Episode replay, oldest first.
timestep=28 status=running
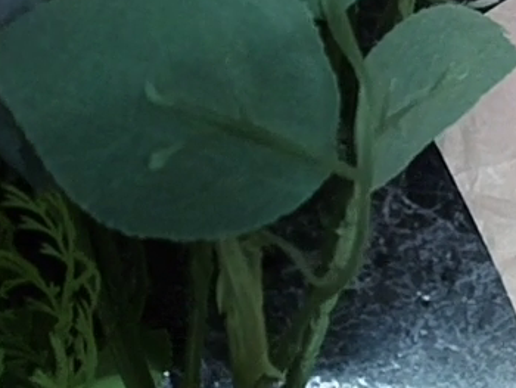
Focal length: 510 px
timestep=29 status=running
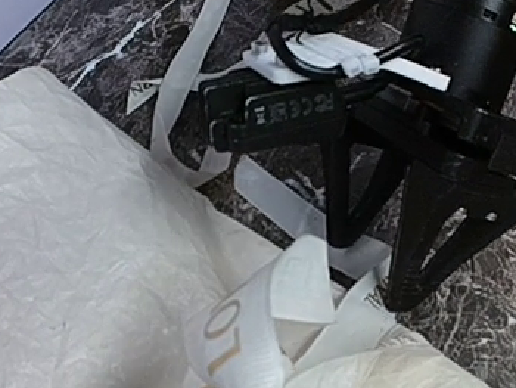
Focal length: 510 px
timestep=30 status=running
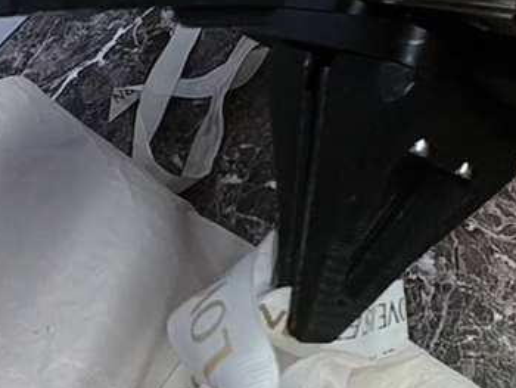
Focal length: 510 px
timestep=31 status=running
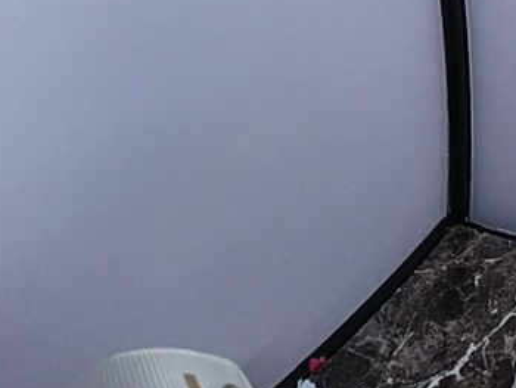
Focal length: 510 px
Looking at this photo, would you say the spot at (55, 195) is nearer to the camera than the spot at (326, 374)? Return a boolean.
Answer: true
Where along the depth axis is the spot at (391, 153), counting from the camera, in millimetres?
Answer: 678
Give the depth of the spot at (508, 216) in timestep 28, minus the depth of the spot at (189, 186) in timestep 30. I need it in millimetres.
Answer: -234
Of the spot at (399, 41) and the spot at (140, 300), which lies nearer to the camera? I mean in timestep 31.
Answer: spot at (140, 300)
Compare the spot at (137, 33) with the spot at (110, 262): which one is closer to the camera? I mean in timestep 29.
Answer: spot at (110, 262)
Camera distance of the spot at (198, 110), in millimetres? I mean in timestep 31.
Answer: 437
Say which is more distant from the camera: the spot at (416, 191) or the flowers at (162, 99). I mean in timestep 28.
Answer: spot at (416, 191)
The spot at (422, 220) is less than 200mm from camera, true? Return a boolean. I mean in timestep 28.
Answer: true
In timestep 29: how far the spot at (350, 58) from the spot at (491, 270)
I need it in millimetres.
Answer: 168
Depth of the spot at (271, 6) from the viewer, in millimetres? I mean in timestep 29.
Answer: 465
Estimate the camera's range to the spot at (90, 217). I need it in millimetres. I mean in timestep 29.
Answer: 209
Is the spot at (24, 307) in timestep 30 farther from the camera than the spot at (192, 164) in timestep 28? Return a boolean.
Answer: true
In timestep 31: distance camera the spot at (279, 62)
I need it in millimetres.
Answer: 493
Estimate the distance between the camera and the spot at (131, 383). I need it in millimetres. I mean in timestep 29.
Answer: 187
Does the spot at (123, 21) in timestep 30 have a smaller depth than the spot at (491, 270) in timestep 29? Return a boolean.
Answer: false
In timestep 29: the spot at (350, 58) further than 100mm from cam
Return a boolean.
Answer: true
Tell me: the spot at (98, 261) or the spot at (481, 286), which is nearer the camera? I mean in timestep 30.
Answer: spot at (98, 261)
